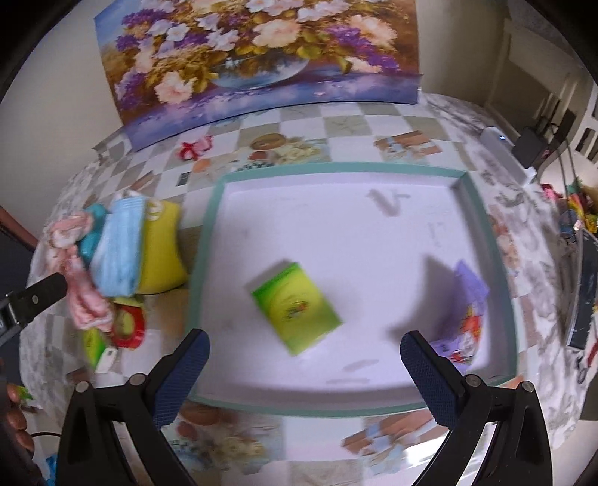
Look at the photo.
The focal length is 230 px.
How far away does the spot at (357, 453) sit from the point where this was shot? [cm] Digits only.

14.3

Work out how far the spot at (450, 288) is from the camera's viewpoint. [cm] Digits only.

18.7

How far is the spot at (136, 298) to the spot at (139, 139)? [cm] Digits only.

36.8

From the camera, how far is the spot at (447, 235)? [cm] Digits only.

20.8

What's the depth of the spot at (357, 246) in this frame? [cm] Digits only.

21.5

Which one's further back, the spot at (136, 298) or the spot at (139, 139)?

spot at (139, 139)

